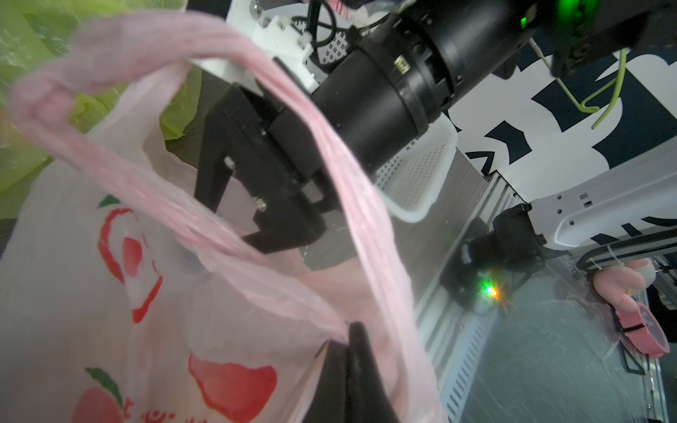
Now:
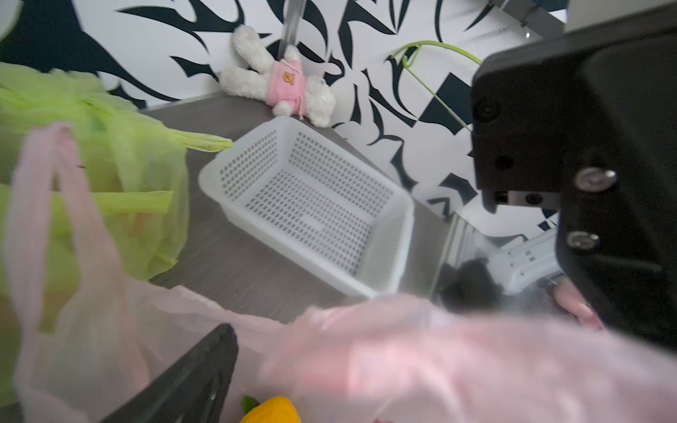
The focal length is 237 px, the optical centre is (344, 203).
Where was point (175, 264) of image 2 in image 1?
[180, 136]
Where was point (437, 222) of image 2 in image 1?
[475, 176]
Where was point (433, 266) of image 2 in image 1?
[463, 217]
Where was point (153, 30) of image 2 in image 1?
out of view
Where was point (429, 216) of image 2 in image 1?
[467, 169]
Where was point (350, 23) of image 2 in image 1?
out of view
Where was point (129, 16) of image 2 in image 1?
out of view
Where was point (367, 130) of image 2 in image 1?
hidden
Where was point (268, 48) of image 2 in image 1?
out of view
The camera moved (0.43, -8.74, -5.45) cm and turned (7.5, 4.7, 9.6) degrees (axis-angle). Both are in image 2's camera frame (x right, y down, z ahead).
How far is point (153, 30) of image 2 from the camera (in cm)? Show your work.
Same point in image 1: out of view, so can't triangulate
Depth ~ 47.2 cm
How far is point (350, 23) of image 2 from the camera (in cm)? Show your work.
Same point in image 1: out of view, so can't triangulate
Depth ~ 65.4 cm
